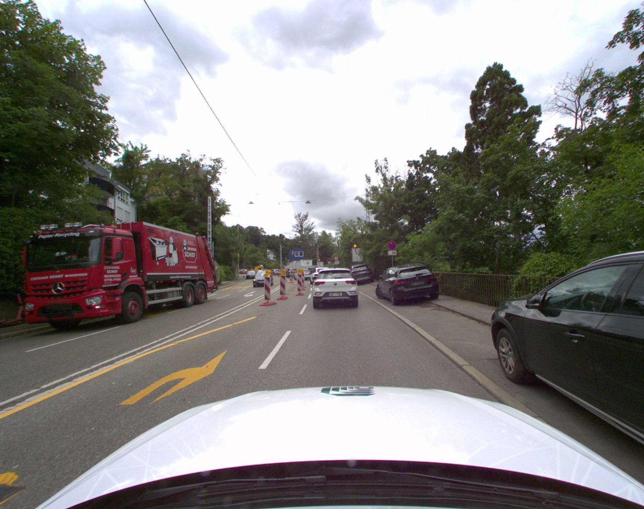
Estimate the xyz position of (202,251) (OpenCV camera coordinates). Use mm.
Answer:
(-6222, -132, 17380)

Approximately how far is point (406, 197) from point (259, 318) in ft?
76.1

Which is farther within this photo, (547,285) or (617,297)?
(547,285)

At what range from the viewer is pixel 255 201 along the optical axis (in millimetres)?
33982

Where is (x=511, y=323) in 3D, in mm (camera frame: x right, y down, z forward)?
(2202, 789, 3572)

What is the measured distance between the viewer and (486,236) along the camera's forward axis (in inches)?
569

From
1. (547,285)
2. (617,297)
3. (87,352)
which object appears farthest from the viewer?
(87,352)

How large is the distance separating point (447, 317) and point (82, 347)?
879cm

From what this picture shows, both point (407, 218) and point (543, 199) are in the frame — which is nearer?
point (543, 199)

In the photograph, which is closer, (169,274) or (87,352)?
(87,352)

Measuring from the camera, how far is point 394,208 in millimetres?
34222

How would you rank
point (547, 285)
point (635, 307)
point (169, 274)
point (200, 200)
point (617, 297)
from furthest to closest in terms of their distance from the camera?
point (200, 200) → point (169, 274) → point (547, 285) → point (617, 297) → point (635, 307)

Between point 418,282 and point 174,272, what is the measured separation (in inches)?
398

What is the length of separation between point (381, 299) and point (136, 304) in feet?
31.5

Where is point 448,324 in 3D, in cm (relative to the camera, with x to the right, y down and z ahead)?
(305, 166, 749)

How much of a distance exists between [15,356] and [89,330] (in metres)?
3.68

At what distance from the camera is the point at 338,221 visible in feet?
173

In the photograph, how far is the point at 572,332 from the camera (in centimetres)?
255

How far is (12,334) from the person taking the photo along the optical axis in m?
10.3

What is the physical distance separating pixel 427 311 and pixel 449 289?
3544mm

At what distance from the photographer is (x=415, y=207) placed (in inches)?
1108

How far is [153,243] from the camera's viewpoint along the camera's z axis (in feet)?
42.3

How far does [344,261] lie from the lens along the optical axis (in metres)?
44.9
